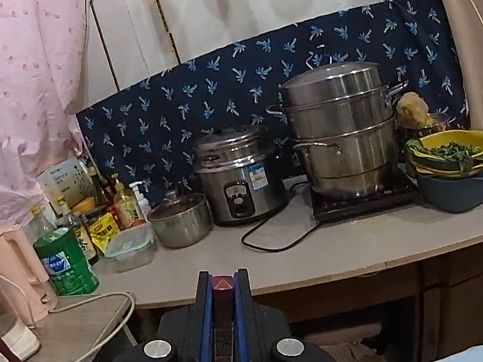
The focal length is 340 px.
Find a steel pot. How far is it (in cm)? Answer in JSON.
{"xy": [181, 222], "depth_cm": 96.6}
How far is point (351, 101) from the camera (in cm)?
72.2
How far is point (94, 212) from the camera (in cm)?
109.1
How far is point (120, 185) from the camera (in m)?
1.156
